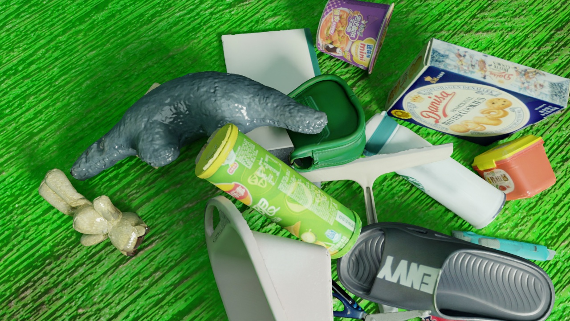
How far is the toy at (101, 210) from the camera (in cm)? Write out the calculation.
Edges: (39, 186), (138, 246)
Physical size across the view ~ 15.6 cm
Size in the image = sqrt((138 - 39)**2 + (246 - 186)**2) = 116 px
Focal length ~ 410 px
Depth = focal length * physical size / size in the image = 410 * 15.6 / 116 = 55.1 cm
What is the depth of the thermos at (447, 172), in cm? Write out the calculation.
Edges: (366, 125), (497, 216)
Physical size across the view ~ 23.8 cm
Size in the image = sqrt((497 - 366)**2 + (216 - 125)**2) = 160 px
Depth = focal length * physical size / size in the image = 410 * 23.8 / 160 = 61.0 cm
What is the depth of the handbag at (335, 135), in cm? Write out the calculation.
Edges: (326, 74), (326, 167)
Physical size across the view ~ 12.9 cm
Size in the image = 167 - 74 = 93 px
Depth = focal length * physical size / size in the image = 410 * 12.9 / 93 = 56.9 cm
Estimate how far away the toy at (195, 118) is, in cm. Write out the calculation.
Edges: (70, 170), (325, 114)
Physical size across the view ~ 35.4 cm
Size in the image = sqrt((325 - 70)**2 + (170 - 114)**2) = 261 px
Depth = focal length * physical size / size in the image = 410 * 35.4 / 261 = 55.6 cm
